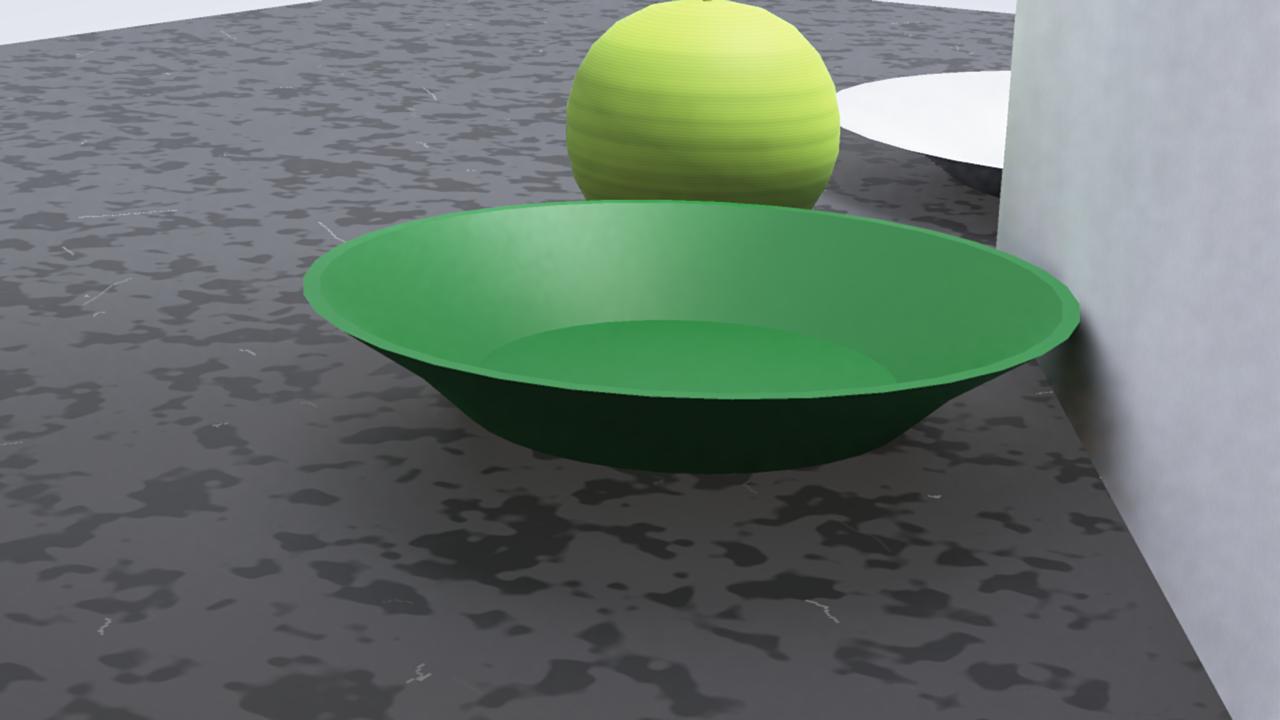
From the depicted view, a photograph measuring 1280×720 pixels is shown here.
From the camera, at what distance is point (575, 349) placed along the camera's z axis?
39.8 cm

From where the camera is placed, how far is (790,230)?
435mm

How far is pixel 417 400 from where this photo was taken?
0.378m

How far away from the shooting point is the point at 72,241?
1.597 feet

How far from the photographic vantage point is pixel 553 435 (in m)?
0.341

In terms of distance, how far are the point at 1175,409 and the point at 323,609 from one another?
0.126 m

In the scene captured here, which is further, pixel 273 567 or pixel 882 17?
pixel 882 17

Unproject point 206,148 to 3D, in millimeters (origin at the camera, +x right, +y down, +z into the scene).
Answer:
(-127, -62, 601)

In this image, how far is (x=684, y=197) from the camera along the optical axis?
0.461 meters

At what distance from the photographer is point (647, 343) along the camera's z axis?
0.404 m

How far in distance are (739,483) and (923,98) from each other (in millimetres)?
328

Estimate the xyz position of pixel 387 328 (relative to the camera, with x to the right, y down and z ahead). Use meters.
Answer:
(-0.046, -0.006, 0.372)

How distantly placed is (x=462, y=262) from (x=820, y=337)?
74mm

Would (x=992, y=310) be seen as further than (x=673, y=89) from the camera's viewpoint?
No

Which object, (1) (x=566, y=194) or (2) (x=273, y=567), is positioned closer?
(2) (x=273, y=567)

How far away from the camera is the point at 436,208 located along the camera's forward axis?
0.533 metres

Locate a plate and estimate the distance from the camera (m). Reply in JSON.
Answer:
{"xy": [690, 326], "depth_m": 0.417}

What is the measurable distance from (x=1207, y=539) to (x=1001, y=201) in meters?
0.201
